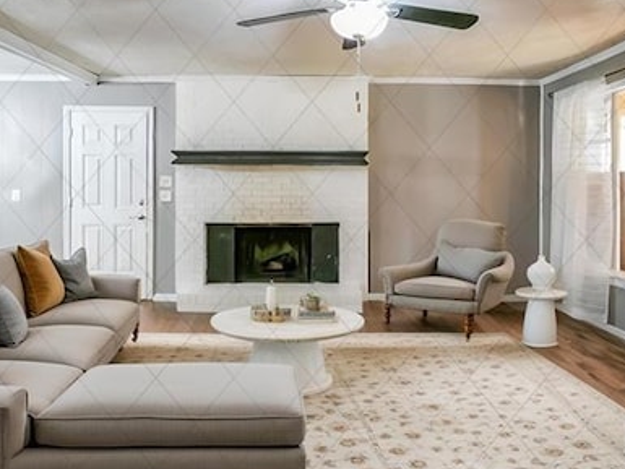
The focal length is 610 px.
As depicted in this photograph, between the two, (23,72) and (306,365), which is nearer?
(306,365)

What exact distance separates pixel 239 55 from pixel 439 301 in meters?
2.45

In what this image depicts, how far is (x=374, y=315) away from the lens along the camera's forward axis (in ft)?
17.5

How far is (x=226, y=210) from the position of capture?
224 inches

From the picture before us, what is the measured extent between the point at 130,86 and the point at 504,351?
4.17m

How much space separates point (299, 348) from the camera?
3413mm

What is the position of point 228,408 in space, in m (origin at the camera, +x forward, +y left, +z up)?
(2.11, 0.28, -0.58)

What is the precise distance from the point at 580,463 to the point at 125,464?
1.73 metres

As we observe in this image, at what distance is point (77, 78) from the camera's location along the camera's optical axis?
5534mm

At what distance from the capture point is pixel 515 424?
2.87 m

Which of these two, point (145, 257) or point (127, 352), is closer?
point (127, 352)

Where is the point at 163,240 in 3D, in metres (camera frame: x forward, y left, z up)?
(5.99, 1.43, -0.05)

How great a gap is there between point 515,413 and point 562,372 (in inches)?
32.2

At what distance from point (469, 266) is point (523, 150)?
5.63ft

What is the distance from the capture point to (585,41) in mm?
4140

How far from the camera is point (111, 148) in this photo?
593 cm

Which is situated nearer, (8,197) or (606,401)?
(606,401)

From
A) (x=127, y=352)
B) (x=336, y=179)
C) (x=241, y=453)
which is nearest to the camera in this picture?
(x=241, y=453)

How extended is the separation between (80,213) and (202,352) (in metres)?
2.58

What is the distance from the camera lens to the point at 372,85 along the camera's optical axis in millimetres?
5776

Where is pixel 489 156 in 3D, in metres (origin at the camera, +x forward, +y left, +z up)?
(5.82, -1.73, 0.76)

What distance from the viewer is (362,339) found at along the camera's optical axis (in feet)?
14.6

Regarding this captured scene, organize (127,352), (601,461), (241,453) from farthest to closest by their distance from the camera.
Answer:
(127,352), (601,461), (241,453)
